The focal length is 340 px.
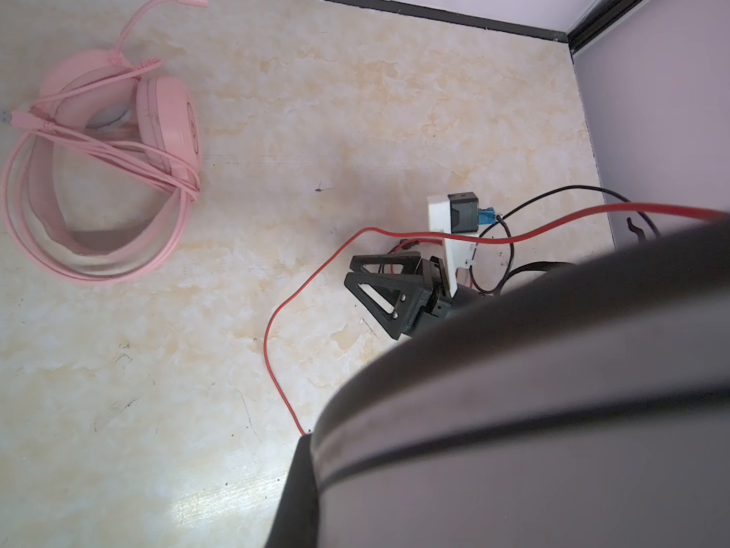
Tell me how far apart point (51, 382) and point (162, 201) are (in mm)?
214

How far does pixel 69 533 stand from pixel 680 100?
1.038 meters

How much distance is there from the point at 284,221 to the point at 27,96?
12.60 inches

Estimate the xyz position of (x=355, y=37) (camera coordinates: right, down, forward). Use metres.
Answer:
(-0.019, -0.350, 0.522)

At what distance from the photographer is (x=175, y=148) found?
317mm

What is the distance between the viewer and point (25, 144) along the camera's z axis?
29.0cm

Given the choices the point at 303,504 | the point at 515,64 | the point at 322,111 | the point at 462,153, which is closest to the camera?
the point at 303,504

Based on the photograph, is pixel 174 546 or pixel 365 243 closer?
pixel 174 546

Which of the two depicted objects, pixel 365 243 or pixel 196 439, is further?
pixel 365 243

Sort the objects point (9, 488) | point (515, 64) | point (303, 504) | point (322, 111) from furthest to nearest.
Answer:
point (515, 64) → point (322, 111) → point (9, 488) → point (303, 504)

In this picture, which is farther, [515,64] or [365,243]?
[515,64]

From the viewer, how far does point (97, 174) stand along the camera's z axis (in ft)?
1.154

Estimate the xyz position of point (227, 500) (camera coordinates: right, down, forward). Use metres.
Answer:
(-0.157, 0.238, 0.367)

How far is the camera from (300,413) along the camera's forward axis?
41.2cm

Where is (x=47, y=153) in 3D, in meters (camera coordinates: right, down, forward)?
(-0.334, -0.118, 0.310)

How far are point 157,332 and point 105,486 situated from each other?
150 mm

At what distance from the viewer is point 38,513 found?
11.69 inches

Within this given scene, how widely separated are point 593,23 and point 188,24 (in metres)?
0.783

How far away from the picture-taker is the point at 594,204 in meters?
0.683

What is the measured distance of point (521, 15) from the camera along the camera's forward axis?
689mm

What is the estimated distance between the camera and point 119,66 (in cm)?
29.6

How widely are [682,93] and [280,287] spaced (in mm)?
752

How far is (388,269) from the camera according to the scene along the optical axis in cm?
48.0
